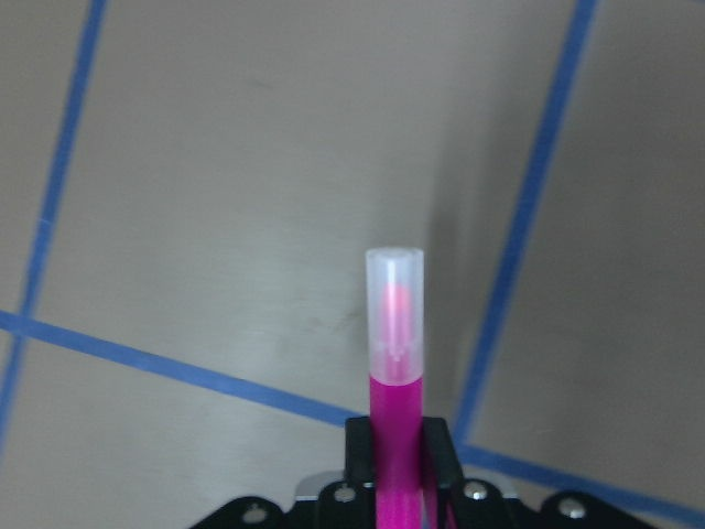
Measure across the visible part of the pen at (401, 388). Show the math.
True size ≈ 1.5 cm
Endpoints: (370, 388), (421, 388)
Apparent size = 421 - 370 = 51 px
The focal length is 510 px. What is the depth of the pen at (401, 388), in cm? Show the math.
Distance = focal length · true size / apparent size = 510 · 1.5 / 51 = 15.0 cm
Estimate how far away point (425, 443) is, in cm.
14.1
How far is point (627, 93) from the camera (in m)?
0.238
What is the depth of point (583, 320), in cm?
25.2
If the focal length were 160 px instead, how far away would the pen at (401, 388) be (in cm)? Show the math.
Distance = focal length · true size / apparent size = 160 · 1.5 / 51 = 4.7 cm
